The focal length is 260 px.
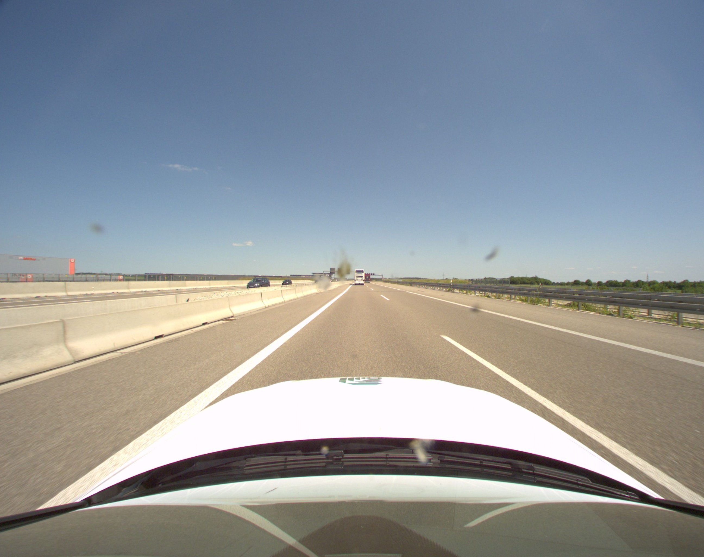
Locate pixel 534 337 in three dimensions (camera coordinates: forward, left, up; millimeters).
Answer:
(6806, -4590, -1534)

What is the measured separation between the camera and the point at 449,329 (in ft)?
26.2

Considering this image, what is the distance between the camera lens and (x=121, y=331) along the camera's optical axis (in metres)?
6.03

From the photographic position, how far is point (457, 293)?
26.4 metres

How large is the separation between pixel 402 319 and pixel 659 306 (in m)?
8.91

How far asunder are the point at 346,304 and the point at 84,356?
12.1 metres

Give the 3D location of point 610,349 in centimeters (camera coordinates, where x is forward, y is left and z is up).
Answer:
(559, -538, -151)

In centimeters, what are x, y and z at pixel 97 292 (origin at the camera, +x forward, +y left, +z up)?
(2550, 2517, -149)

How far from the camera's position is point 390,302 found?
56.5 ft

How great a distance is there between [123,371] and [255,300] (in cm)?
922

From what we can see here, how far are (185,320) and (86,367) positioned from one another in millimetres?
3389

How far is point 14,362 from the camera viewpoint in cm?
413

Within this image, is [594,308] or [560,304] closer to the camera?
[594,308]

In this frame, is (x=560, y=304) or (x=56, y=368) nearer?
(x=56, y=368)

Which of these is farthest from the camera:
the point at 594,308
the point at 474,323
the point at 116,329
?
the point at 594,308

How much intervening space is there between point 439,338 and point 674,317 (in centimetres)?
1085

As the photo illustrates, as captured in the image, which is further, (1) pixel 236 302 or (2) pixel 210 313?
(1) pixel 236 302

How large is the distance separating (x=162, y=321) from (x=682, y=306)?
15995 millimetres

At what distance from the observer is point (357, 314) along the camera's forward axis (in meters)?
11.6

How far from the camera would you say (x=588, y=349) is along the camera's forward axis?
565 cm

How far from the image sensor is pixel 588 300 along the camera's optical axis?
1210 centimetres

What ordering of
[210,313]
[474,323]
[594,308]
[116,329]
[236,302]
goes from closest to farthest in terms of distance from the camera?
[116,329] → [474,323] → [210,313] → [236,302] → [594,308]

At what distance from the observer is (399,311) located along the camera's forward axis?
12.5 metres
